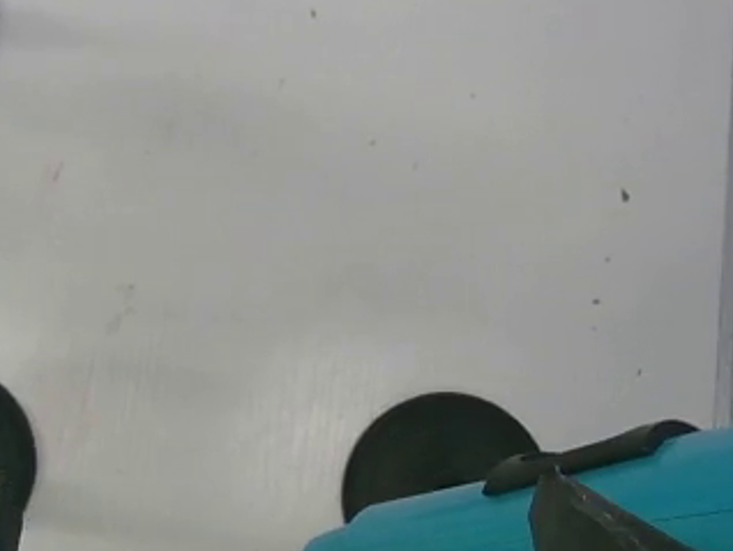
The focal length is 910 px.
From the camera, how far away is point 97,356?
48.1 cm

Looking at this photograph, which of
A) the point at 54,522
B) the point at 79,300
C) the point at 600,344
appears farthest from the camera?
the point at 600,344

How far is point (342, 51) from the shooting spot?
0.55 m

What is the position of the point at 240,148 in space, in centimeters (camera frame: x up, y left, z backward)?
(7.1, 7.3, -52.6)

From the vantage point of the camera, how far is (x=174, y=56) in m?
0.53

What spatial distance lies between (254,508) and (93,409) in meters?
0.10

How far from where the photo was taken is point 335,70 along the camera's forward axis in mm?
548

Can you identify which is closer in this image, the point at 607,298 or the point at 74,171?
the point at 74,171

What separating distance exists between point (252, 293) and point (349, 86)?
0.14 meters

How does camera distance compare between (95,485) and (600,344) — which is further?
(600,344)

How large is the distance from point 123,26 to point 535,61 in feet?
0.81

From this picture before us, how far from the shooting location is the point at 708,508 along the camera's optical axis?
17.1 centimetres

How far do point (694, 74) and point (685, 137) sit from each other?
0.139 feet

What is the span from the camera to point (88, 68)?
52.2 cm

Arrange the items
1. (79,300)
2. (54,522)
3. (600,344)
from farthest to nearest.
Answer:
(600,344)
(79,300)
(54,522)

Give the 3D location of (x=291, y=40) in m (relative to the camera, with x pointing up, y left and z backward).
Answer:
(0.137, 0.045, -0.548)

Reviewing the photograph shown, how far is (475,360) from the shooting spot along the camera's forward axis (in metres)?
0.52

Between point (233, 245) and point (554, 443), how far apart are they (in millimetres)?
213

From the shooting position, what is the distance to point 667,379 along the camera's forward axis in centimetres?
53.5

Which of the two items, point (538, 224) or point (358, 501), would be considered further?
point (538, 224)

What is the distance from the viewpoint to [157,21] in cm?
53.7

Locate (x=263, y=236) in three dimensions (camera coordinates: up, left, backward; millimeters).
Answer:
(21, 58, -515)

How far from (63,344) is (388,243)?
0.624ft
